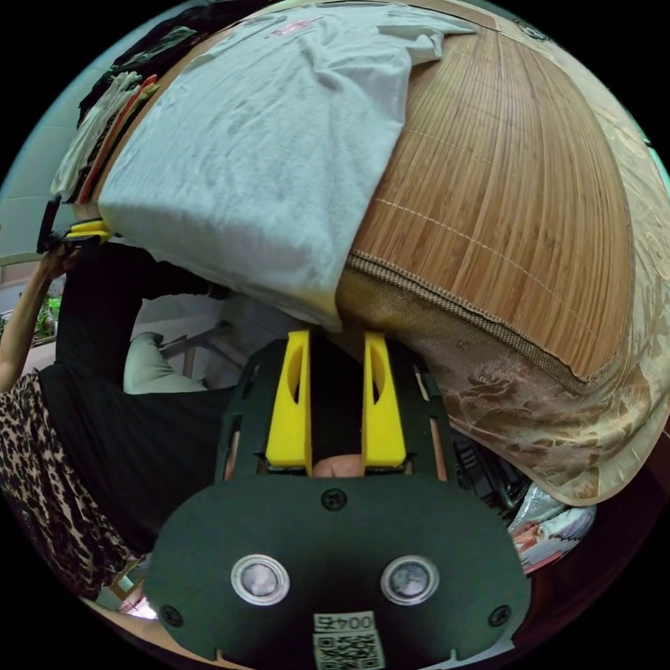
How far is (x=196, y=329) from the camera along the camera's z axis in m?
0.979

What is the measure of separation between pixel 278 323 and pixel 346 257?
765 mm

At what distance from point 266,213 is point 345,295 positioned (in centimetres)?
8.7

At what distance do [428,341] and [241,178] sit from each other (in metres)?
0.205

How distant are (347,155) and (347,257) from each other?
7.9 centimetres

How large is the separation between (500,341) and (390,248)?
0.328 ft

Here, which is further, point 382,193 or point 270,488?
point 382,193

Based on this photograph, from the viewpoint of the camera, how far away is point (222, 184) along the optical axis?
0.138m

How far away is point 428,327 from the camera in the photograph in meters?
0.142

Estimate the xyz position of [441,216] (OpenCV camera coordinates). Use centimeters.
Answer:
(7.2, -8.2, 11.7)

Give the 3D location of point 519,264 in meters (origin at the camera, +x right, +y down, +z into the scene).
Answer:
(0.129, -0.050, 0.104)

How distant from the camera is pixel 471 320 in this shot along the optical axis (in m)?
0.118

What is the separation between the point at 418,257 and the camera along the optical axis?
0.407ft

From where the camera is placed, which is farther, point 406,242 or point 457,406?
point 457,406

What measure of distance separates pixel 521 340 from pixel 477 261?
63 millimetres

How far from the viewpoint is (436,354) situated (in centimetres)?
16.1

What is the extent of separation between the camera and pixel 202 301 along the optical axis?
960 millimetres

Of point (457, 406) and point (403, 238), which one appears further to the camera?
point (457, 406)

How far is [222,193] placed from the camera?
0.458 feet

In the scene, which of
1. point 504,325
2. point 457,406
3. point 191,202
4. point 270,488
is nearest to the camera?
point 270,488

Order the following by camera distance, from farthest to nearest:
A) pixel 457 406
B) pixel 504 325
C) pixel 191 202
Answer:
pixel 457 406, pixel 191 202, pixel 504 325

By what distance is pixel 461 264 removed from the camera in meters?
0.117

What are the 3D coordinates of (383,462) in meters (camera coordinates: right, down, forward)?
(0.015, 0.041, 0.058)
